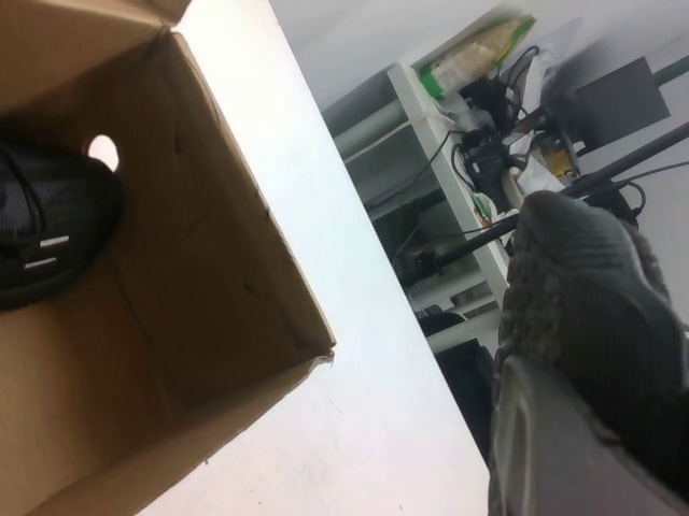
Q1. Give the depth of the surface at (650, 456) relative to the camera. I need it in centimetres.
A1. 9.6cm

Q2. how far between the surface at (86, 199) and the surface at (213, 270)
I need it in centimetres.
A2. 8.0cm

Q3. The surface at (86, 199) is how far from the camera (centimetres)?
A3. 36.4cm

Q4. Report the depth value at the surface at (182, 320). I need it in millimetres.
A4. 412mm

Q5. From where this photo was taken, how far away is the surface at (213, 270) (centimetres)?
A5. 39.2cm

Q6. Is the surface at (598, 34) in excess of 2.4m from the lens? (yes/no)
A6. no

